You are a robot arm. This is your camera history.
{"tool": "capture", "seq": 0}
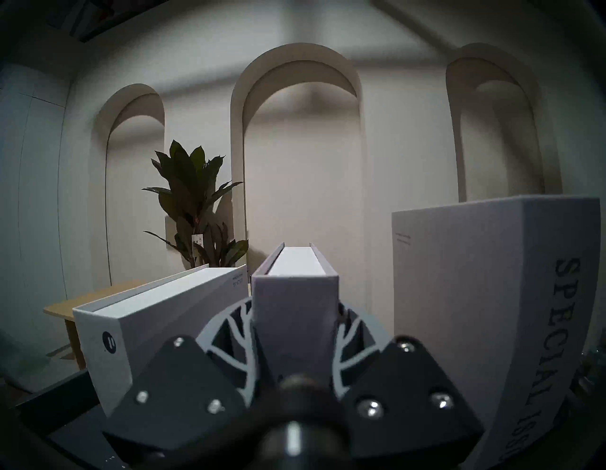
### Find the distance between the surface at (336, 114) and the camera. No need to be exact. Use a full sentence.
Measured from the camera, the surface at (336, 114) is 1.4 meters away.

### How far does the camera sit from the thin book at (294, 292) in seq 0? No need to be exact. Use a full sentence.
From where the picture was taken, the thin book at (294, 292) in seq 0 is about 0.1 meters away.

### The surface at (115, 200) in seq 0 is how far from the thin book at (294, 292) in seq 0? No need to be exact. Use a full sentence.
The estimated distance from the surface at (115, 200) in seq 0 to the thin book at (294, 292) in seq 0 is 2.3 meters.

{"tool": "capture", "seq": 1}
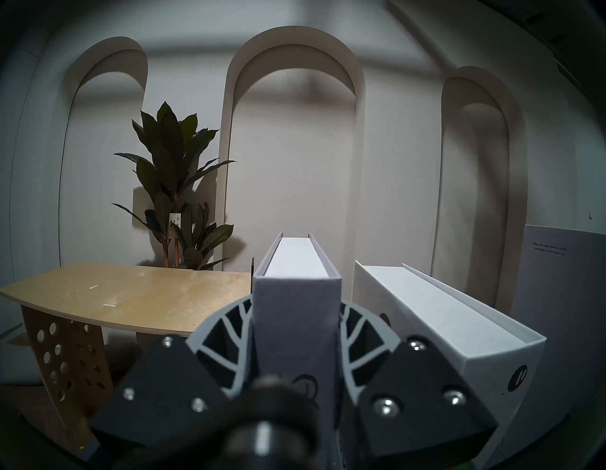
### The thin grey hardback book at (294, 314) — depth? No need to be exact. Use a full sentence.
In this image, the depth of the thin grey hardback book at (294, 314) is roughly 0.1 meters.

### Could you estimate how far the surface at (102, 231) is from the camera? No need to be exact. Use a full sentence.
The distance between the lens and the surface at (102, 231) is 1.4 meters.

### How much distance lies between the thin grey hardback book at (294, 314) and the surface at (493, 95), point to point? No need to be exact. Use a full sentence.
A straight line from the thin grey hardback book at (294, 314) to the surface at (493, 95) would be 2.3 meters long.

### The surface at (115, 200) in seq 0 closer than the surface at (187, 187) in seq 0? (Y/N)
N

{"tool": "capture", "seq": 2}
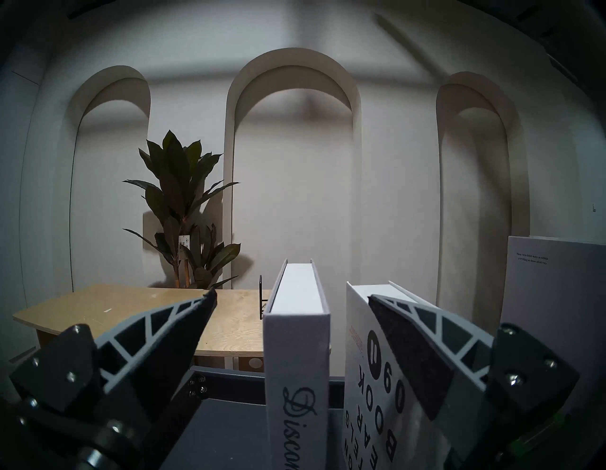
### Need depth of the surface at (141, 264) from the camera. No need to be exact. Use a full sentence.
The estimated depth of the surface at (141, 264) from the camera is 1.5 meters.

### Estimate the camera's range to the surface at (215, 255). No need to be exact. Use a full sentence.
The distance between the lens and the surface at (215, 255) is 1.3 meters.

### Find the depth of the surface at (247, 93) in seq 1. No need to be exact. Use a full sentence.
The surface at (247, 93) in seq 1 lies at roughly 1.4 meters from the camera.

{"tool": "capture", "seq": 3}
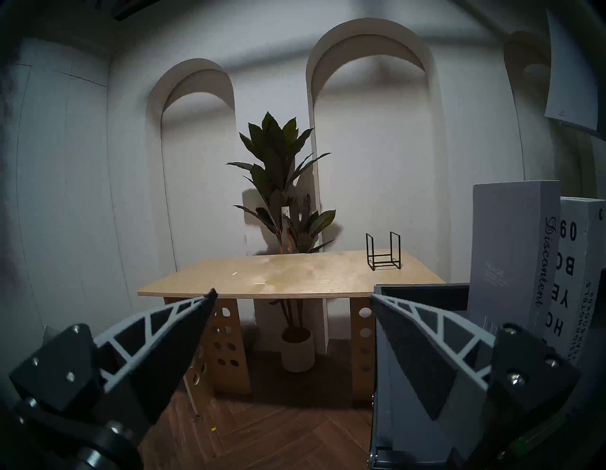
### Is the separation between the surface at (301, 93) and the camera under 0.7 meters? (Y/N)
N

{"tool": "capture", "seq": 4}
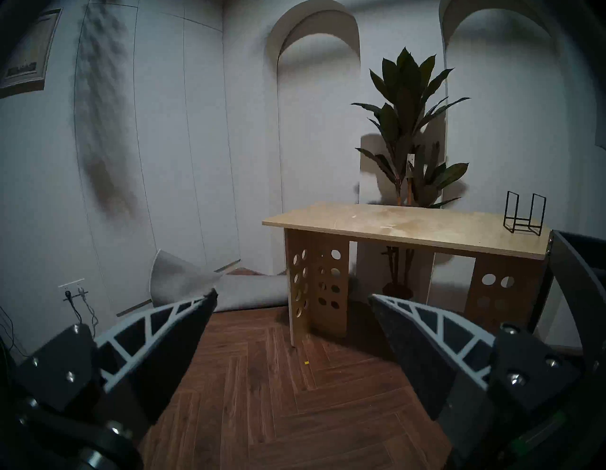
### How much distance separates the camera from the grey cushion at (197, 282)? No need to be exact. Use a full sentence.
The picture puts the grey cushion at (197, 282) at a depth of 1.7 meters.

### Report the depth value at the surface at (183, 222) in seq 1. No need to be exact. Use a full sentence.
From where the picture was taken, the surface at (183, 222) in seq 1 is about 1.1 meters away.

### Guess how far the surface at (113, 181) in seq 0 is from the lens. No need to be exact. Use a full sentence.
The distance from the camera to the surface at (113, 181) in seq 0 is 1.7 meters.

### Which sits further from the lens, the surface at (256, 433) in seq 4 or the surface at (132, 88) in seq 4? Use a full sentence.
Of the pair the surface at (132, 88) in seq 4 and the surface at (256, 433) in seq 4, the one farther out is the surface at (132, 88) in seq 4.

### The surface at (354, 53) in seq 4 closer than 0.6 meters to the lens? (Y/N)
N

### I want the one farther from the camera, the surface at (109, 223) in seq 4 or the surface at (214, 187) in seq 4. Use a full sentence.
Of the surface at (109, 223) in seq 4 and the surface at (214, 187) in seq 4, the more distant from the viewpoint is the surface at (214, 187) in seq 4.

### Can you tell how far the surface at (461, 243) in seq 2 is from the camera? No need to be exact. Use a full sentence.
The range from the camera to the surface at (461, 243) in seq 2 is 1.5 meters.

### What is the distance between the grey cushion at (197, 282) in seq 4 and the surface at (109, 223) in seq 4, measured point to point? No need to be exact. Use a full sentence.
Taking depth into account, the grey cushion at (197, 282) in seq 4 and the surface at (109, 223) in seq 4 are 0.7 meters apart.

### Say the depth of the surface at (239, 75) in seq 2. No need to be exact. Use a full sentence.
In camera coordinates, the surface at (239, 75) in seq 2 has a depth of 1.3 meters.

